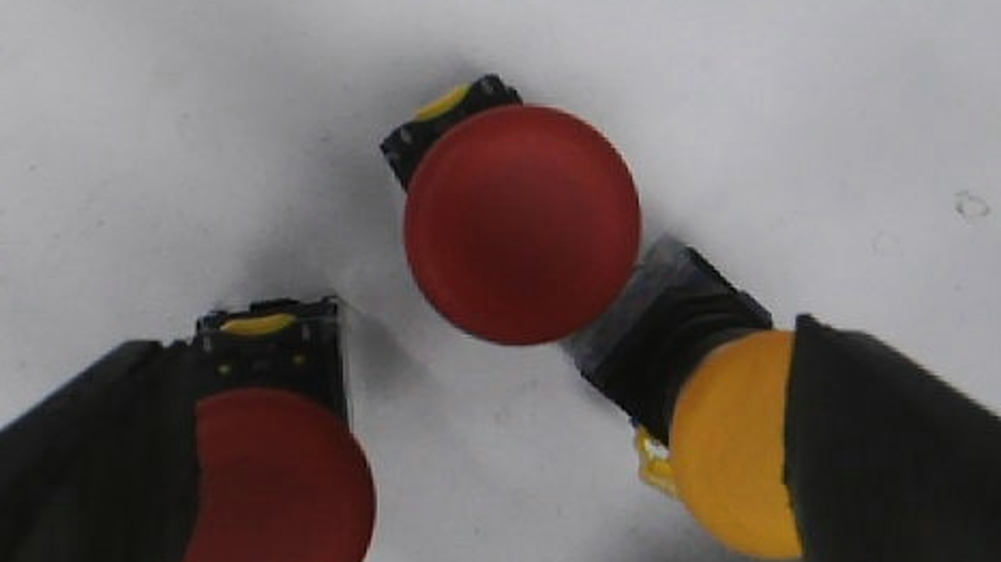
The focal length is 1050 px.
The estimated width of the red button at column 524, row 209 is 3.9 centimetres.
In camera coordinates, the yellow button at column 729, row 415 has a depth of 17.8 centimetres.
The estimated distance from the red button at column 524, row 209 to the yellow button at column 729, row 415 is 5.0 centimetres.
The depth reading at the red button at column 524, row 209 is 16.9 centimetres.
